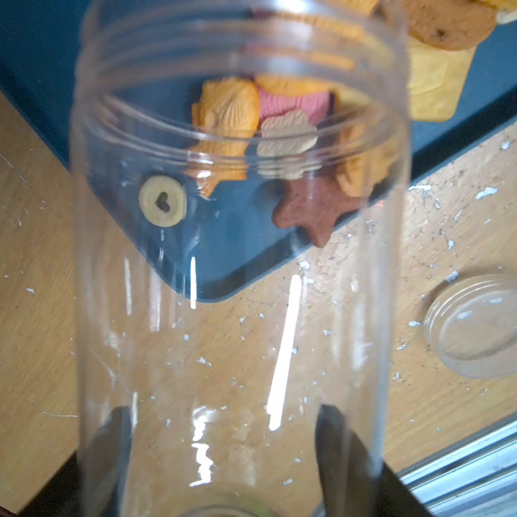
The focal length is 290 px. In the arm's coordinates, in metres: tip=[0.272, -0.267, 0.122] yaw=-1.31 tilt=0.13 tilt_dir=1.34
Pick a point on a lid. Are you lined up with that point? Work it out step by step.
Lid: at (490, 324)
Where the gripper would land: (236, 270)
Offset right in the image ≈ 0.162 m
Offset up in the image ≈ -0.024 m
Image right, in the arm's axes = (cos(yaw), sin(yaw)) = (cos(-1.31), sin(-1.31)) = (0.258, -0.966)
Image up, in the arm's axes = (-sin(yaw), cos(yaw)) = (0.966, 0.258)
Move = offset right × image right + offset up × image up = 0.162 × (0.258, -0.966) + (-0.024) × (0.966, 0.258) = (0.019, -0.163) m
Target = tip + move = (0.272, -0.267) + (0.019, -0.163) = (0.291, -0.430) m
Distance to move = √(0.019² + (-0.163)²) = 0.164 m
Lined up (within 0.02 m)? 0.164 ≥ 0.02, so no
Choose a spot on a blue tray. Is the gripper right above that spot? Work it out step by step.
Blue tray: at (19, 36)
Where the gripper would land: (236, 270)
Offset right in the image ≈ -0.117 m
Offset up in the image ≈ 0.127 m
Image right, in the arm's axes = (cos(yaw), sin(yaw)) = (cos(-1.31), sin(-1.31)) = (0.258, -0.966)
Image up, in the arm's axes = (-sin(yaw), cos(yaw)) = (0.966, 0.258)
Move = offset right × image right + offset up × image up = -0.117 × (0.258, -0.966) + 0.127 × (0.966, 0.258) = (0.092, 0.146) m
Target = tip + move = (0.272, -0.267) + (0.092, 0.146) = (0.364, -0.121) m
Distance to move = √(0.092² + 0.146²) = 0.173 m
Lined up (within 0.02 m)? 0.173 ≥ 0.02, so no
